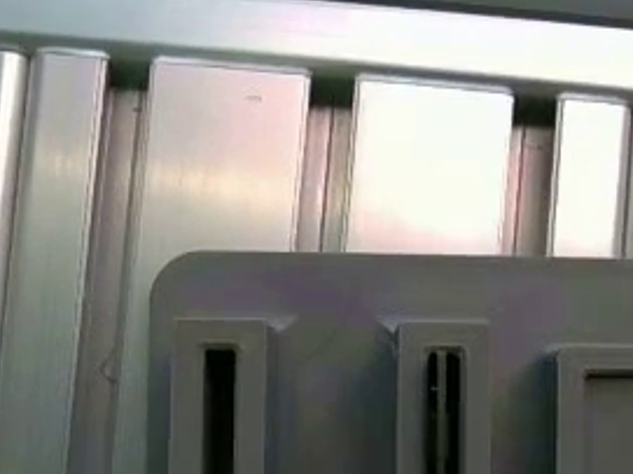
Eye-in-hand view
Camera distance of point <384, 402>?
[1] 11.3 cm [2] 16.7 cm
2

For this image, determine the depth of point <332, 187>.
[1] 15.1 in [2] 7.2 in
2

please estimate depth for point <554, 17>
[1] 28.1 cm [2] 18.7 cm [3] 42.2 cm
2

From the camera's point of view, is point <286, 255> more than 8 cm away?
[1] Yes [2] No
1

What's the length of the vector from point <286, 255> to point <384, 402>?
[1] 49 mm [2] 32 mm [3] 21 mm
2

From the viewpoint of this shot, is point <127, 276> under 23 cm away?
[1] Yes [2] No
1

